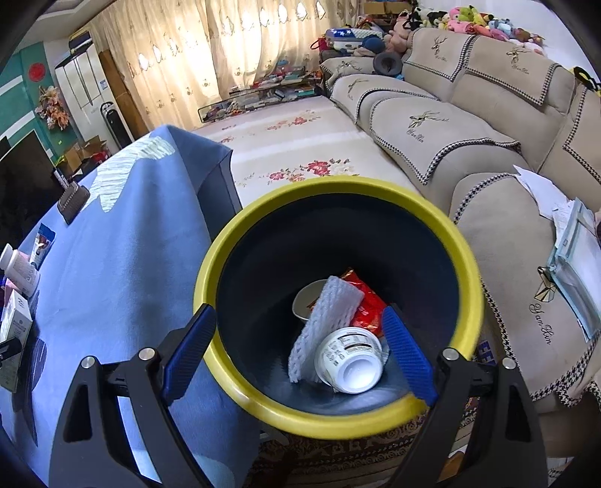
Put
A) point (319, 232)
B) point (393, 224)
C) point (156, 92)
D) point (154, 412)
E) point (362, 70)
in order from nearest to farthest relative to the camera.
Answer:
1. point (154, 412)
2. point (393, 224)
3. point (319, 232)
4. point (362, 70)
5. point (156, 92)

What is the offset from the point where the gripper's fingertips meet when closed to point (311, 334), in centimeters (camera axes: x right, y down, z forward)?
(1.4, 6.7, 12.7)

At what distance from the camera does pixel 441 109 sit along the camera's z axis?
786 millimetres

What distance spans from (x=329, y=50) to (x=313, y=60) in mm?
553

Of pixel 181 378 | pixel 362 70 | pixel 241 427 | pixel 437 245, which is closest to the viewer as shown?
pixel 181 378

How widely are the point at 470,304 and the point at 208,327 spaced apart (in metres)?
0.172

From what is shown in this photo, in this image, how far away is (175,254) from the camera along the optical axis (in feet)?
0.702

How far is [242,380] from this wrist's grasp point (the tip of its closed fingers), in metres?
0.070

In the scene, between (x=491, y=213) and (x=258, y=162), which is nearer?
(x=491, y=213)

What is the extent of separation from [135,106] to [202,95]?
34.15 inches

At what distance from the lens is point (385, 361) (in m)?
0.253

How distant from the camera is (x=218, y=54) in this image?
180.1 cm

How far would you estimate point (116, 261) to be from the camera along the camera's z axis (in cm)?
15.8

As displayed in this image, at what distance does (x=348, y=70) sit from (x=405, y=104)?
90.0 cm

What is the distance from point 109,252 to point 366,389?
31.7cm

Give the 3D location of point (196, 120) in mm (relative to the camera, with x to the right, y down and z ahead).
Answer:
(-1223, -1499, 2281)

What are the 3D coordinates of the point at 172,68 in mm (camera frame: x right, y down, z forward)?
(-1411, -1991, 1730)

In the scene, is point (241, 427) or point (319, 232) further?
point (319, 232)

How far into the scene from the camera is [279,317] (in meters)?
0.302

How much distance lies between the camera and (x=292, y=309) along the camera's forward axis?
323 mm

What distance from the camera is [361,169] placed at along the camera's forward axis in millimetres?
1048

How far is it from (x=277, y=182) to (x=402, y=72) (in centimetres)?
145.9

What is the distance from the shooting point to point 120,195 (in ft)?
0.762

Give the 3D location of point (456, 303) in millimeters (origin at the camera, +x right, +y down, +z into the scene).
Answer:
(127, 47, 150)

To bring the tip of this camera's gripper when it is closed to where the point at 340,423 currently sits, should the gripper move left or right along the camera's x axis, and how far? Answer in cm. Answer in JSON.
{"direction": "right", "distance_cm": 2.3}

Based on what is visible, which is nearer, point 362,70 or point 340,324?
point 340,324

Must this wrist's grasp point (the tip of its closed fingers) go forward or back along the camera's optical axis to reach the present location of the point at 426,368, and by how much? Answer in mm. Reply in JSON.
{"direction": "back", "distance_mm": 65}
